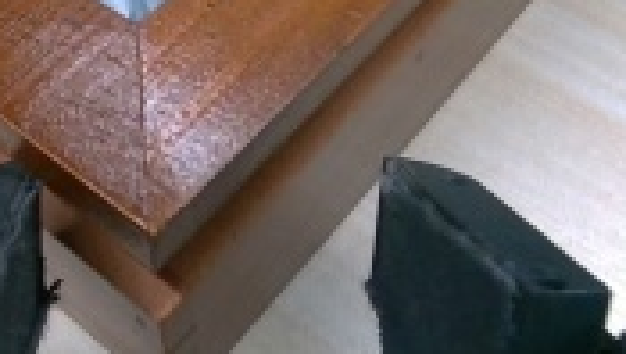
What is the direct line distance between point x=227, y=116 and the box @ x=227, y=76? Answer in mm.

5 mm

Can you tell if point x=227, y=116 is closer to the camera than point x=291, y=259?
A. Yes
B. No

A.

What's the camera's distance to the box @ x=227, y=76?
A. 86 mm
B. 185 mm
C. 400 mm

A.

